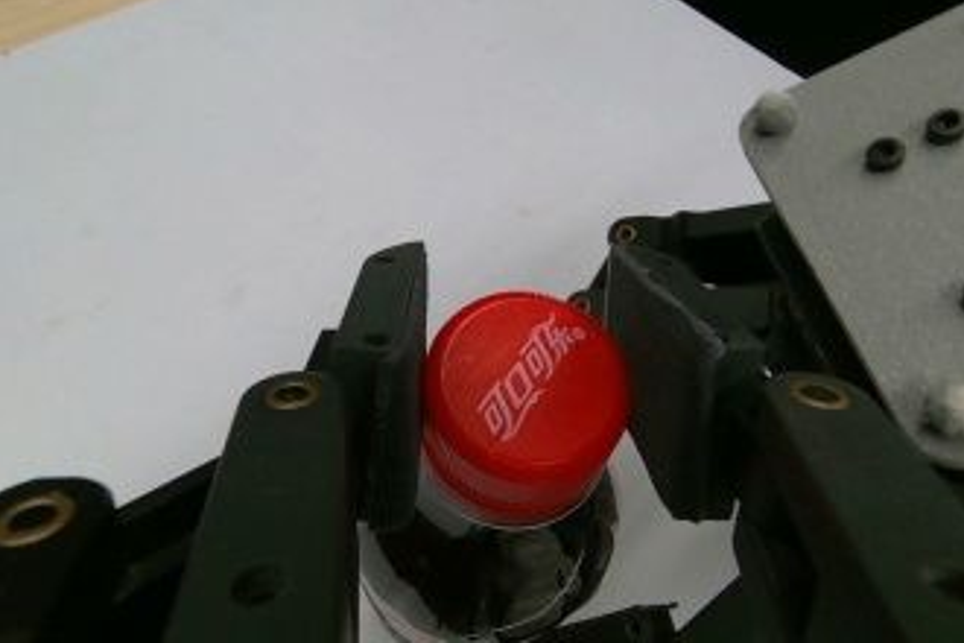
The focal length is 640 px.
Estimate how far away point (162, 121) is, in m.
0.340
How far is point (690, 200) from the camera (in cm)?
36.0
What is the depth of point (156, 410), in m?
0.262
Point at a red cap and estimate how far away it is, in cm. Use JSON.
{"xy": [527, 393], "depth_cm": 9.2}
